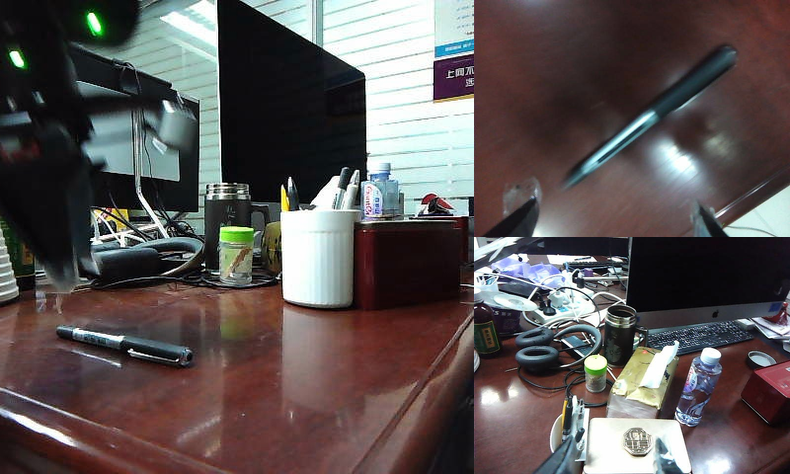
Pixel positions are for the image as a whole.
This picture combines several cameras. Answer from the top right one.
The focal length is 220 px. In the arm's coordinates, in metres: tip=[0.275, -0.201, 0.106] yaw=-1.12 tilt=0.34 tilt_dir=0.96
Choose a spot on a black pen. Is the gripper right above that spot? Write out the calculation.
Black pen: pixel (656, 111)
Where the gripper would land: (639, 153)
Error right in the picture ≈ 0.012 m
Error up in the picture ≈ 0.032 m
Picture right, in the arm's axes = (cos(yaw), sin(yaw)) = (cos(-1.12), sin(-1.12)) = (0.436, -0.900)
Picture up, in the arm's axes = (-sin(yaw), cos(yaw)) = (0.900, 0.436)
Move = error right × picture right + error up × picture up = 0.012 × (0.436, -0.900) + 0.032 × (0.900, 0.436) = (0.034, 0.003) m
Target = tip + move = (0.275, -0.201) + (0.034, 0.003) = (0.309, -0.198) m
Length of the move = √(0.034² + 0.003²) = 0.034 m
Lined up (within 0.02 m)? 0.034 ≥ 0.02, so no
